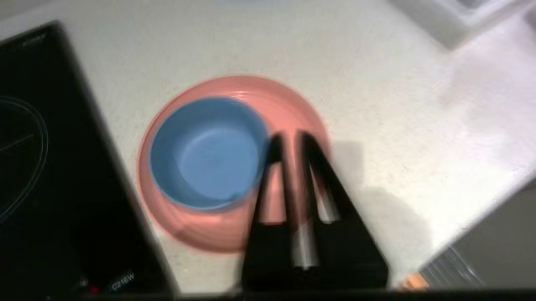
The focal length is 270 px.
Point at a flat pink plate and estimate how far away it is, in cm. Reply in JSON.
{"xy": [289, 108], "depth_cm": 32.7}
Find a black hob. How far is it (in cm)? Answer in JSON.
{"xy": [42, 167], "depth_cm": 30.4}
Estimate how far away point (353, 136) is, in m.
0.312
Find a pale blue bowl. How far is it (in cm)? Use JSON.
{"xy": [207, 152], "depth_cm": 30.2}
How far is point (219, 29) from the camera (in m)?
0.383
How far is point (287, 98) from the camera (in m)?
0.334
